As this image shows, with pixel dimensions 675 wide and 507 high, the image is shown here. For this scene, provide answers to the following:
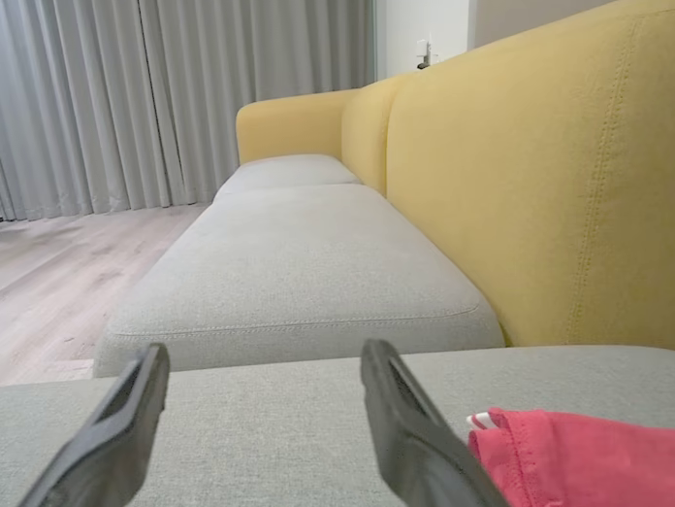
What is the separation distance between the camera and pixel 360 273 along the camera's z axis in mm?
711

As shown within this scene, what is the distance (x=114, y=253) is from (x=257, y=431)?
226.1cm

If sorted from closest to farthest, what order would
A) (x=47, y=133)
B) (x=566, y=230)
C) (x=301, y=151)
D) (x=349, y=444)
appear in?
(x=349, y=444) < (x=566, y=230) < (x=301, y=151) < (x=47, y=133)

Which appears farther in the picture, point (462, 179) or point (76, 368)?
point (76, 368)

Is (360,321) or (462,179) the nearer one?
(360,321)

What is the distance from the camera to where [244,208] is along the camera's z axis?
1243 millimetres

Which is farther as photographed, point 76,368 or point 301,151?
point 301,151

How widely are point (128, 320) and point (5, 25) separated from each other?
144.43 inches

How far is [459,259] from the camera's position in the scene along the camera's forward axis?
2.857 feet

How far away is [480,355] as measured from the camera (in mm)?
448

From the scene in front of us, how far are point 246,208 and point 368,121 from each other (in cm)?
75.6

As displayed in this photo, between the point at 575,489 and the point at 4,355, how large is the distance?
150.2 cm

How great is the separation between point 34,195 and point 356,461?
13.138 feet

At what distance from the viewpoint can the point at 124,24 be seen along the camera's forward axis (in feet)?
10.792

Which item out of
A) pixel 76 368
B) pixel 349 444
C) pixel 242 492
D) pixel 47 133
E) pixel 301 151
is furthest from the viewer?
pixel 47 133

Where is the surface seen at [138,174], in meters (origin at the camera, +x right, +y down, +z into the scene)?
(-1.497, -0.605, 3.528)

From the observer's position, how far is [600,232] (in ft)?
1.810

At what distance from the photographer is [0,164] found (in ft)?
11.110

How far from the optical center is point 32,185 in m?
3.448

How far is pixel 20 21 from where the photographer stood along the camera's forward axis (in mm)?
3196

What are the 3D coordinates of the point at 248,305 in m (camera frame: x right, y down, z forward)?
(-0.119, 0.069, 0.635)

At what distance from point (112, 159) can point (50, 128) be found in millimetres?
489

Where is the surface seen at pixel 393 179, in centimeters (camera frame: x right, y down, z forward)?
(16.0, -21.6, 151.6)
